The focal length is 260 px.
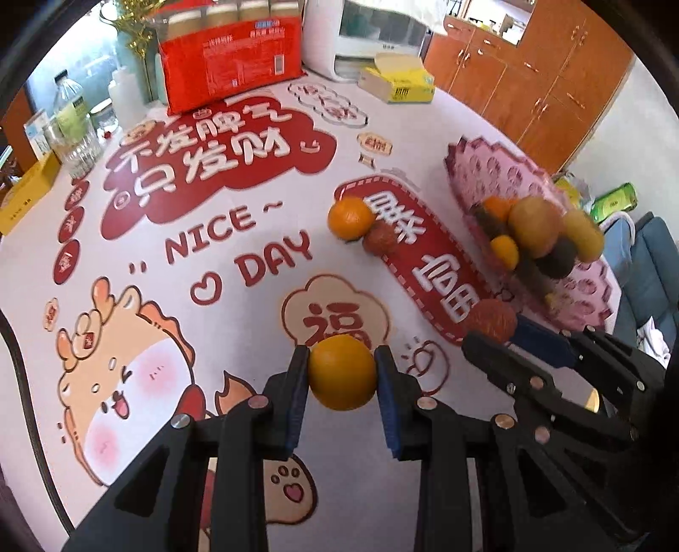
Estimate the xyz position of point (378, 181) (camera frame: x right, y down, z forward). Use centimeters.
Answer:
(4.7, -12.2, 28.1)

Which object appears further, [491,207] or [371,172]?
[371,172]

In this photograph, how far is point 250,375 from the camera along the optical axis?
6.79 inches

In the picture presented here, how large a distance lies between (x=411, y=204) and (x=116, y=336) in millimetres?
323

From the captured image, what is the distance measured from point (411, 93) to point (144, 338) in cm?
56.4

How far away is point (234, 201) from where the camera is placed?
239 mm

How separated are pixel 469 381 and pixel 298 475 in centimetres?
15.6

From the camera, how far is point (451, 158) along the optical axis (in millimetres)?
215

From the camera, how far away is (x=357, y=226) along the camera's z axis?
214mm

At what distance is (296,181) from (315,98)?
9.65 inches

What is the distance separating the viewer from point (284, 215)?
239 millimetres

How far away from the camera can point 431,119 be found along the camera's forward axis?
1.311ft

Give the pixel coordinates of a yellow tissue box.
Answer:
(399,83)

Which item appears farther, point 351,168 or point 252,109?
point 252,109

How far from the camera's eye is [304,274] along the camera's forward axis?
0.704 ft

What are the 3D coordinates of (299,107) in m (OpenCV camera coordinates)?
(-0.062, -0.293, 0.347)

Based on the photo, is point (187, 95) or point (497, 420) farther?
point (187, 95)

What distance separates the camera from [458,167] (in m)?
0.240
